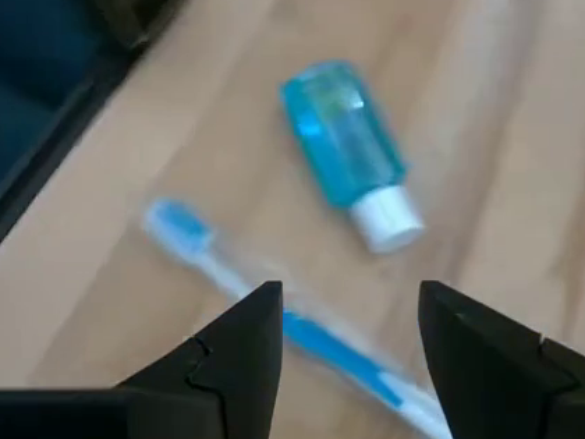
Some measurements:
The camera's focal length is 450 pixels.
[request] After a left-right flip of the image, is the white cap near 383,212 to the left or right of the toothbrush near 180,232?
[reply] Left
[request] Seen from the camera, does reaching the white cap near 383,212 from its right put the hand between the toothbrush near 180,232 and the white cap near 383,212?
[reply] No
